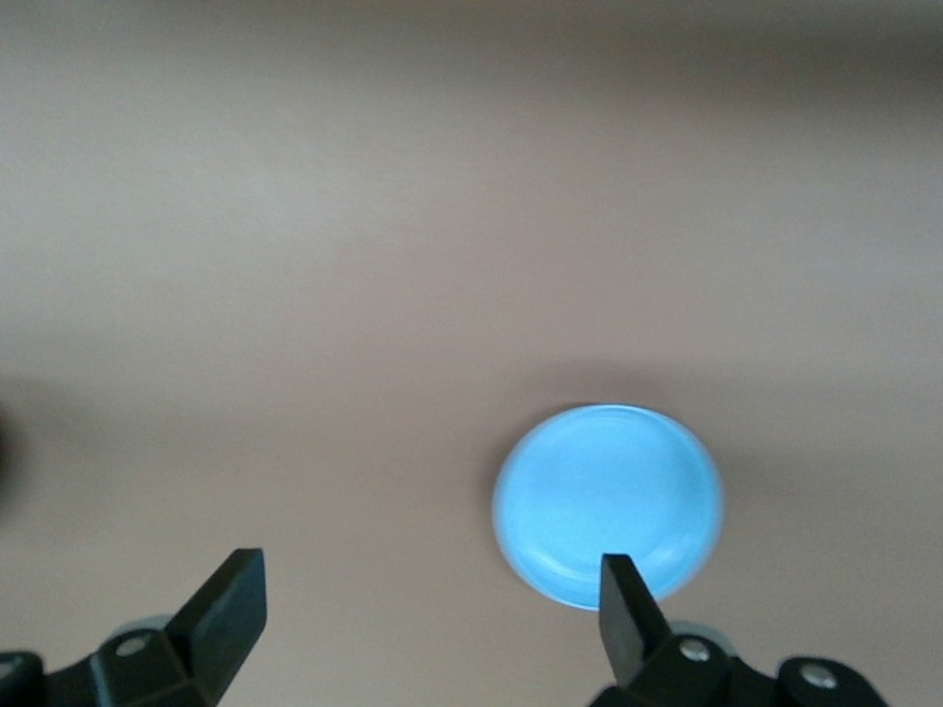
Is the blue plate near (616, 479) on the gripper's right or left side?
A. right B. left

A.

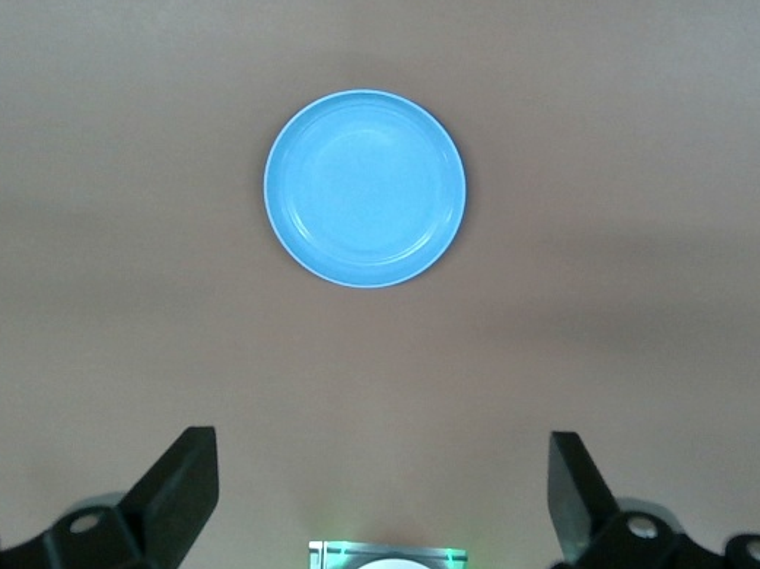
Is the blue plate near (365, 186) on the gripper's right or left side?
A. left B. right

A.

